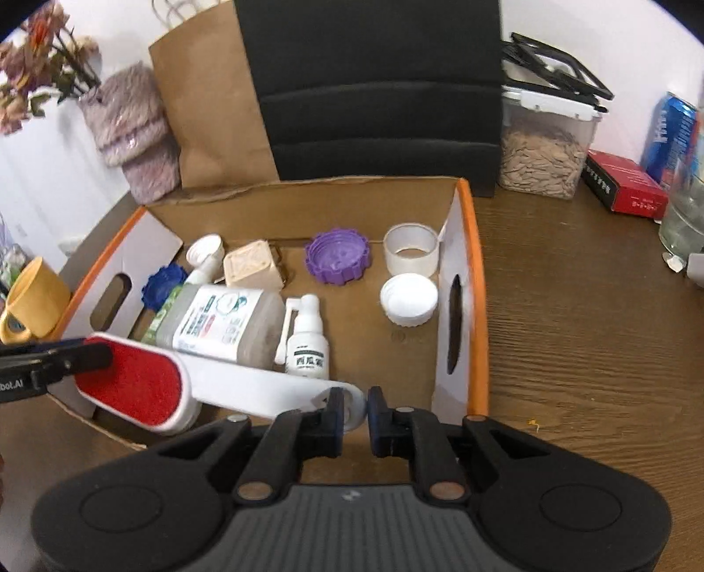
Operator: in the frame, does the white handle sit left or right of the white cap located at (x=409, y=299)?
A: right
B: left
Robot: B
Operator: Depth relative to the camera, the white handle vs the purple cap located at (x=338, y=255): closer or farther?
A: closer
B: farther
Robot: A
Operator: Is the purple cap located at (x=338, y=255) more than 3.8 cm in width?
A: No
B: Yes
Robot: B
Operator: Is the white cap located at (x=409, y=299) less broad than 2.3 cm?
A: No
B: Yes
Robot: A
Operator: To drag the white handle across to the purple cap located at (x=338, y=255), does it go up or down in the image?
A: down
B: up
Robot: B
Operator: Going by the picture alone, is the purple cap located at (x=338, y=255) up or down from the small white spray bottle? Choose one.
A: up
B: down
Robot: A
